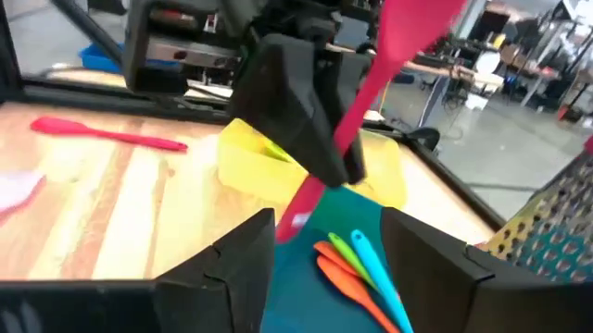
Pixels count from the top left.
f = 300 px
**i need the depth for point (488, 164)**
Its depth is about 298.1 centimetres.

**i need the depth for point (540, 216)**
Its depth is about 30.8 centimetres.

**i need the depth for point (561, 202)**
Its depth is about 29.1 centimetres.

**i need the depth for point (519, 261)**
Its depth is about 31.9 centimetres.

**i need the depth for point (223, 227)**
Its depth is about 34.9 centimetres.

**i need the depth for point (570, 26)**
Its depth is about 438.5 centimetres.

